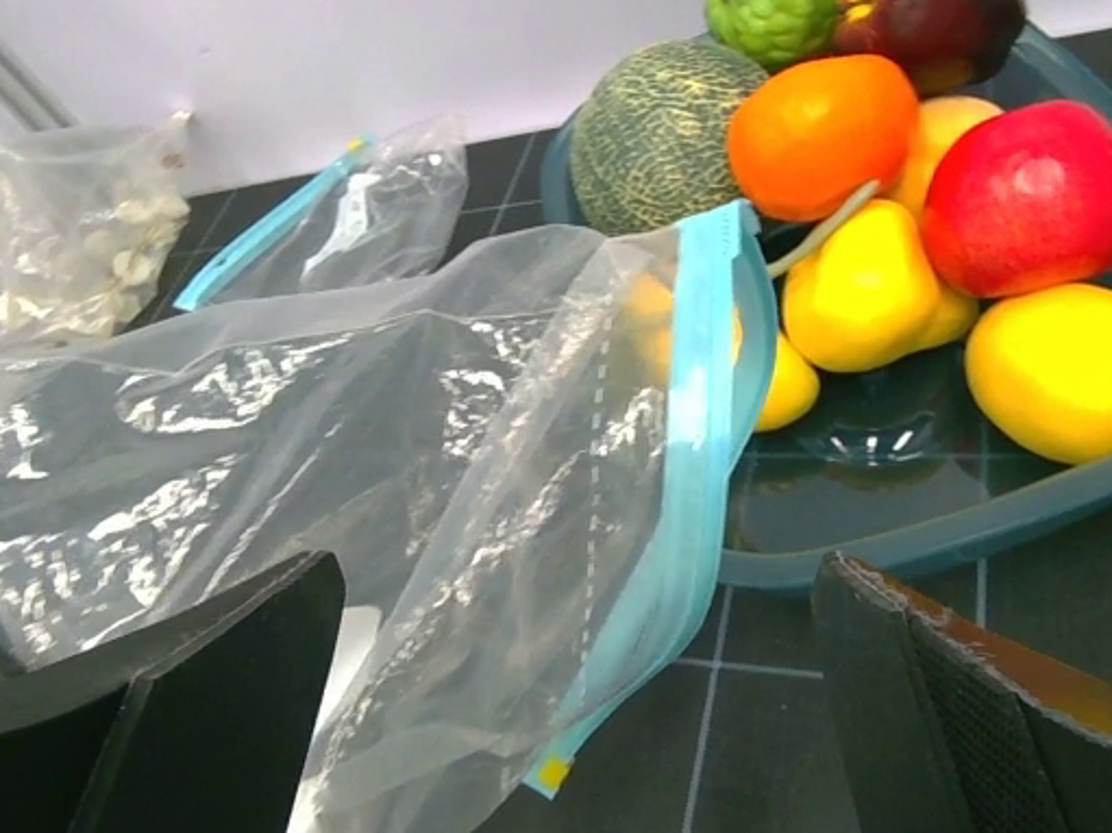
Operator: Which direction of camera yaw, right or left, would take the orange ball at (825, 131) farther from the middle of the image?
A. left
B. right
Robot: A. left
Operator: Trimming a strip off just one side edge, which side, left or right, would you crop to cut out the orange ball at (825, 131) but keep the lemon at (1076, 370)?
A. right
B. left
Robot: B. left
